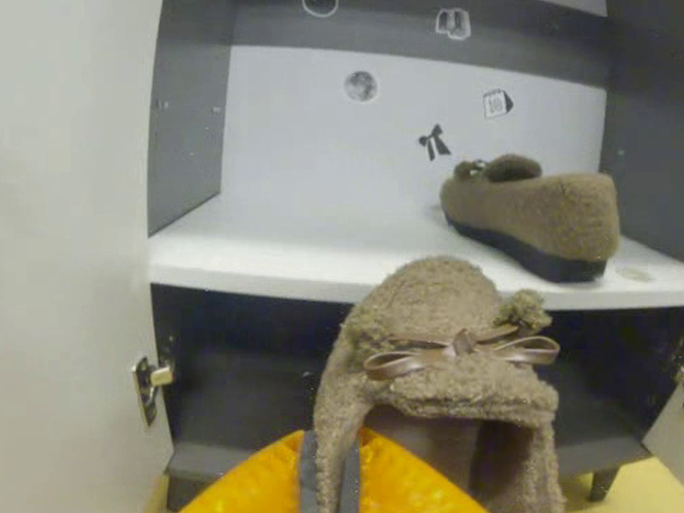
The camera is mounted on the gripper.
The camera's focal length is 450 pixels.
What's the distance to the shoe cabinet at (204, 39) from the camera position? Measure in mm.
373
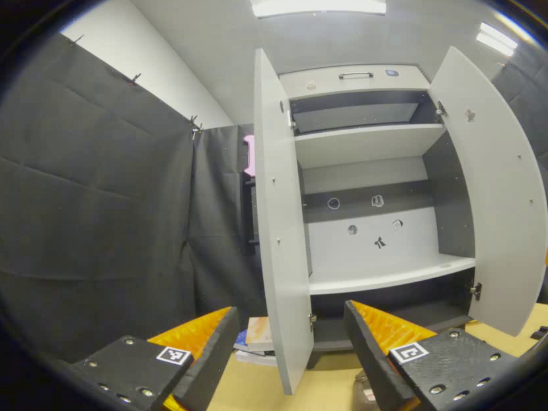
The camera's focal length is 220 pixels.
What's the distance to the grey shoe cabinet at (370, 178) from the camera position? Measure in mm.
756
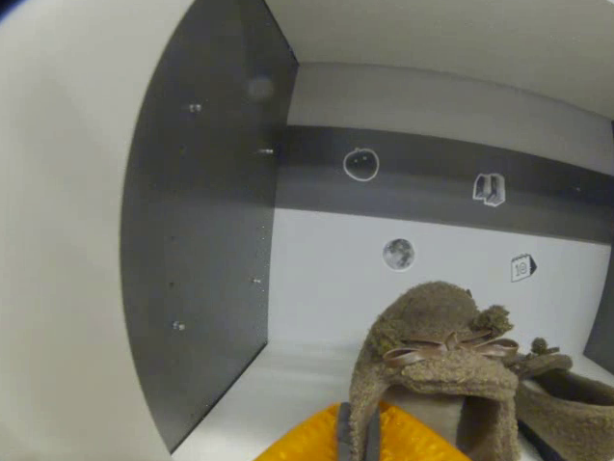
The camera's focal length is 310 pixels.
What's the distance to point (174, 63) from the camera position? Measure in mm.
145
